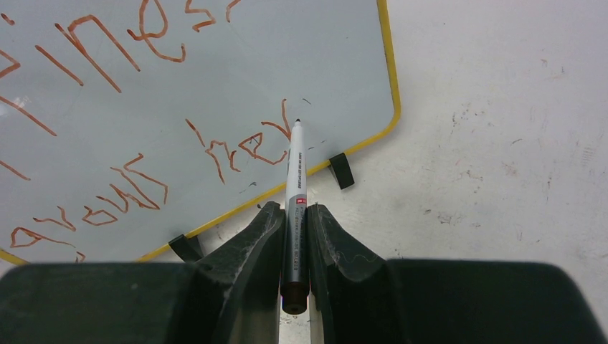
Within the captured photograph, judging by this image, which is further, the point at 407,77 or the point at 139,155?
the point at 407,77

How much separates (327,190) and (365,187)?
0.033m

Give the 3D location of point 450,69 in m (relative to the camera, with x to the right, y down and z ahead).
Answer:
(0.139, -0.095, 0.289)

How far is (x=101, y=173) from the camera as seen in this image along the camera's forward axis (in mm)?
198

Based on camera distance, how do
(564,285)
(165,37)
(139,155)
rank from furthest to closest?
(139,155), (165,37), (564,285)

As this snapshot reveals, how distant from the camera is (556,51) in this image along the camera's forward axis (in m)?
0.279

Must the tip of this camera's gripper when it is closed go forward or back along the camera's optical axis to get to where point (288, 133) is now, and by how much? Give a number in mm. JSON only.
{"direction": "forward", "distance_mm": 75}

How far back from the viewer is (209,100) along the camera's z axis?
19.0cm

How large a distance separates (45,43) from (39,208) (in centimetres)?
11.1

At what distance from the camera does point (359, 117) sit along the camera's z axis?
237 millimetres

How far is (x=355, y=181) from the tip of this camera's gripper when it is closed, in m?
0.131

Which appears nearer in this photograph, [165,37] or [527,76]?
[165,37]

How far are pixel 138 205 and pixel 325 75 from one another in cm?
15.9

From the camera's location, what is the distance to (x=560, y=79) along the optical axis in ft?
0.887

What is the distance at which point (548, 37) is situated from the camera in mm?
283

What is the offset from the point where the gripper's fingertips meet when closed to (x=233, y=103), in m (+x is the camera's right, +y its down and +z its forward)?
(-0.040, -0.061, 0.047)

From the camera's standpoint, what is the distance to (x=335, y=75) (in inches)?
8.17

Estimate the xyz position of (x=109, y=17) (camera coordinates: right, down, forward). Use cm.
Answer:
(-9.3, -7.4, 14.8)

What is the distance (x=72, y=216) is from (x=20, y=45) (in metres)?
0.113

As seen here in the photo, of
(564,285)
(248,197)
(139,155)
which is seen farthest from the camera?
(248,197)

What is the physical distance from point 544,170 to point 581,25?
14.9cm

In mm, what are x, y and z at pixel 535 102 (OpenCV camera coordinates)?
(204, -61, 268)

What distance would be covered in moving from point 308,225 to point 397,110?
159mm

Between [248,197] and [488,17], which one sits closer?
[248,197]

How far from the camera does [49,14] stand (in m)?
0.141

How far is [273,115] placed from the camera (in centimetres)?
21.1

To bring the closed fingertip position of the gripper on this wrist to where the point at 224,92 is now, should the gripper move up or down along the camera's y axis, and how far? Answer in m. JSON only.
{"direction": "up", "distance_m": 0.066}
